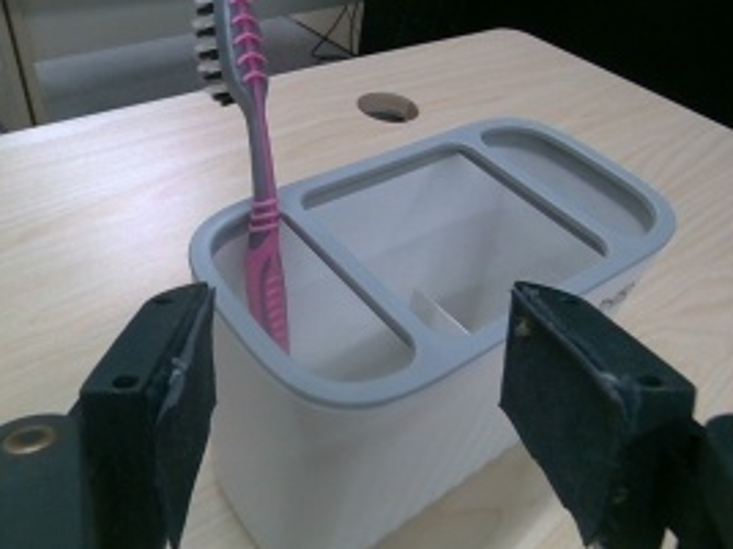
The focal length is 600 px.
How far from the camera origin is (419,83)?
51.7 centimetres

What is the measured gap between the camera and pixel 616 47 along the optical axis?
1272 millimetres

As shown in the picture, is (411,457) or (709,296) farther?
(709,296)

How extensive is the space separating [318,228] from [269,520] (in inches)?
3.73

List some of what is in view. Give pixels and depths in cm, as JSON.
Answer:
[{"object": "holder", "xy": [436, 372], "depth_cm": 13.6}]

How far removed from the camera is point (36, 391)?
237 mm

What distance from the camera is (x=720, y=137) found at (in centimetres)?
52.5

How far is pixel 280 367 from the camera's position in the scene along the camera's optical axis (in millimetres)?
130

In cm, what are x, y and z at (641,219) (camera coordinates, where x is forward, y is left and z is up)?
(20.6, -9.0, 1.8)

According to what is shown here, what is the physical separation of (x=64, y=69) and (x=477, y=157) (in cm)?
176.6

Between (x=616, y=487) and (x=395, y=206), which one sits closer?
(x=616, y=487)

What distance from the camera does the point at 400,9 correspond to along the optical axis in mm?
1557

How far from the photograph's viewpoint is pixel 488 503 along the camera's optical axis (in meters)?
0.24

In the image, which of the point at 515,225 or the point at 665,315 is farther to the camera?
the point at 665,315

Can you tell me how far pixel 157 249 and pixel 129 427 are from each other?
26.4cm

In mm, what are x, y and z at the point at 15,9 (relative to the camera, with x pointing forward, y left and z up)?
(1205, 751, 569)

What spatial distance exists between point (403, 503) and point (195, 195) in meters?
0.23

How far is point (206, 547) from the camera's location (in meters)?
0.21
